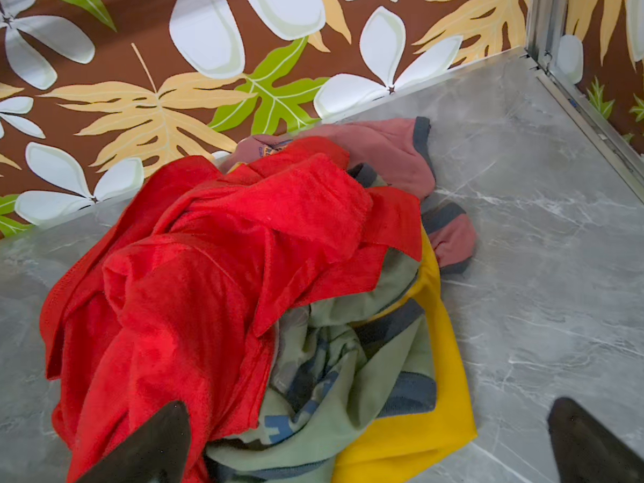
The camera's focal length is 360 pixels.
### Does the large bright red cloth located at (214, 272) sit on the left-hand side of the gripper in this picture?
Yes

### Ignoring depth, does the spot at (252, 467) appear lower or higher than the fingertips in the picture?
Lower

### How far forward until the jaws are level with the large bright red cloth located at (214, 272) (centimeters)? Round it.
11

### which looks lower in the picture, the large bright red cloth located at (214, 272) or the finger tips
The finger tips

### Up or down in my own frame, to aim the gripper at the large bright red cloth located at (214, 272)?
down

